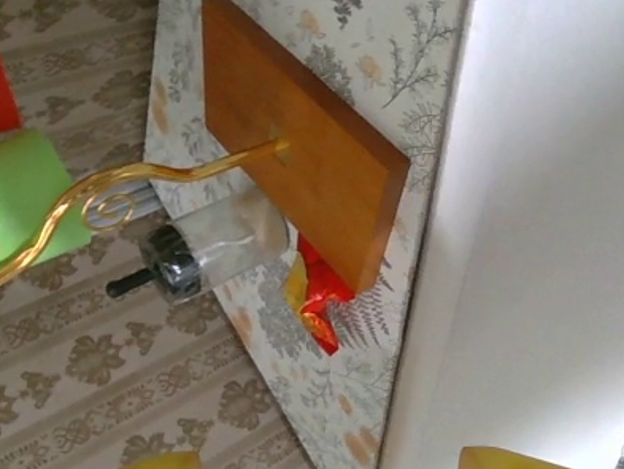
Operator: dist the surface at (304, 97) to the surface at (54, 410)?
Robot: ~55.2cm.
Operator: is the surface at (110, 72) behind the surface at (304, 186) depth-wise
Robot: Yes.
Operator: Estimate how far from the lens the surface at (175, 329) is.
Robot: ~82.6cm.
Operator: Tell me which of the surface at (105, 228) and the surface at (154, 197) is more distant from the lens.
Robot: The surface at (154, 197).
